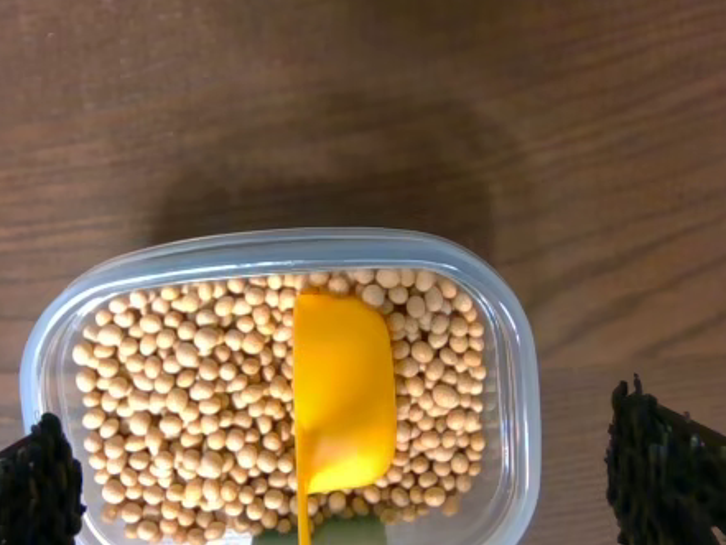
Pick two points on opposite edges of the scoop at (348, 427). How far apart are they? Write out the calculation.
Actual size ≈ 3.2 cm
Edge pixels: (294, 429), (395, 426)
Size in the image = √((395 - 294)² + (429 - 426)²) = 101 px
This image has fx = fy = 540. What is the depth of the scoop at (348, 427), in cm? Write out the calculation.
Distance = focal length · actual size / size in the image = 540 · 3.2 / 101 = 17.1 cm
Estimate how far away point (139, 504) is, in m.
0.185
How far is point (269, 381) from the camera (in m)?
0.182
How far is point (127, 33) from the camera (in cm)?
22.0
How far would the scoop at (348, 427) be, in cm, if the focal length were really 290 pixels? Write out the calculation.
Distance = focal length · actual size / size in the image = 290 · 3.2 / 101 = 9.2 cm
